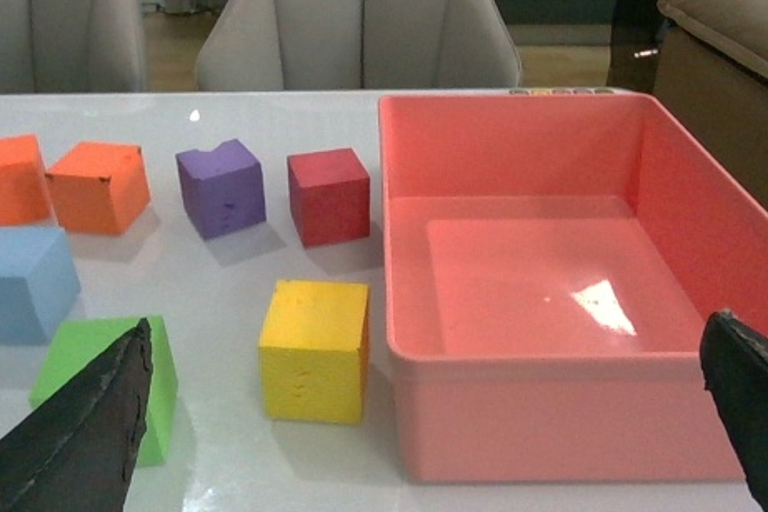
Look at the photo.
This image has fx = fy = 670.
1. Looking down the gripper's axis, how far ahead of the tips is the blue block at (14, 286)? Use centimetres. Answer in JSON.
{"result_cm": 27.4}
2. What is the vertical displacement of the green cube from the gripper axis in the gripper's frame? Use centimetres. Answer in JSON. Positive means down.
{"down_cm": 19.9}
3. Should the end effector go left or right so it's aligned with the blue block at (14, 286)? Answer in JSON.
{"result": "left"}
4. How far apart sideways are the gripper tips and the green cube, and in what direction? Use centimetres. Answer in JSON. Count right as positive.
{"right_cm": -16.2}
